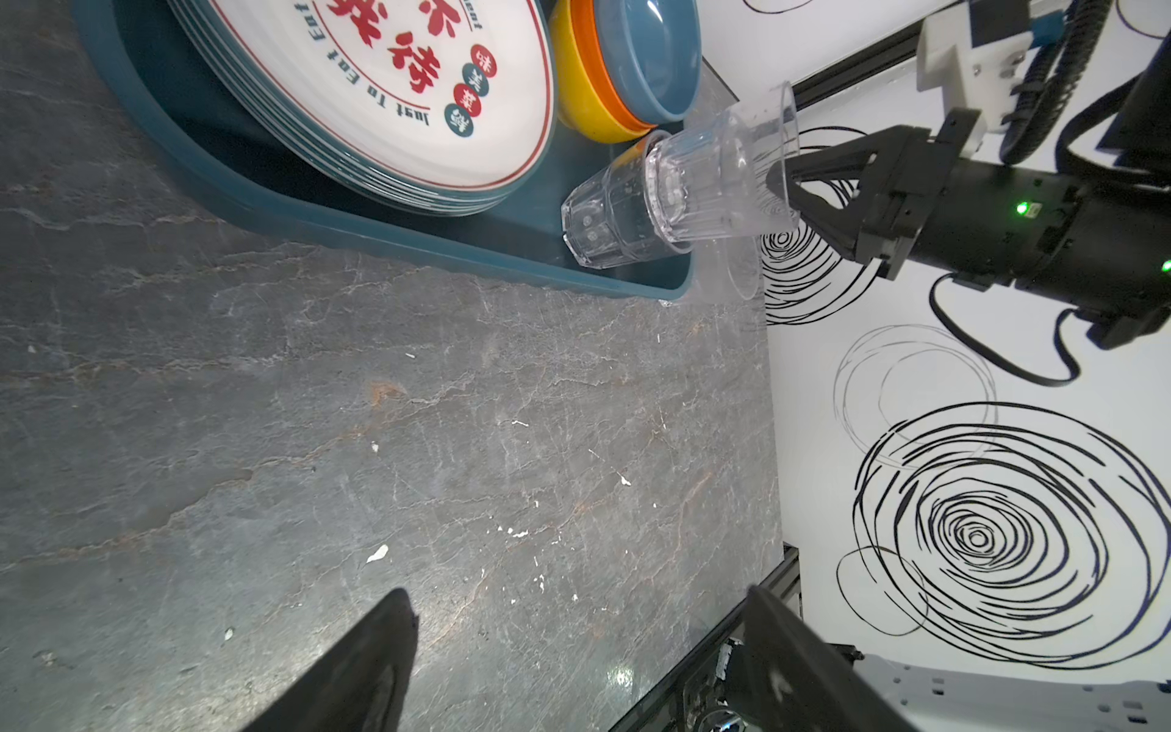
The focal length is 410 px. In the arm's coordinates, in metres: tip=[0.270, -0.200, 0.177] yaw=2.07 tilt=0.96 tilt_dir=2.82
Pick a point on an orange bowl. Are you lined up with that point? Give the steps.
Orange bowl: at (587, 36)
Going straight down, the gripper lands at: (333, 511)
Offset right in the image: about 0.111 m
Offset up in the image: about 0.285 m
Image right, in the arm's axes = (cos(yaw), sin(yaw)) = (cos(2.07), sin(2.07)) = (-0.479, 0.878)
Image up, in the arm's axes = (-sin(yaw), cos(yaw)) = (-0.878, -0.479)
Move = offset right * image right + offset up * image up = 0.111 * (-0.479, 0.878) + 0.285 * (-0.878, -0.479) = (-0.303, -0.039) m
Target = tip + move = (0.270, -0.200) + (-0.303, -0.039) = (-0.033, -0.239) m
Distance to move = sqrt((-0.303)^2 + (-0.039)^2) = 0.305 m
Lined up (within 0.02 m)? 0.305 >= 0.02, so no
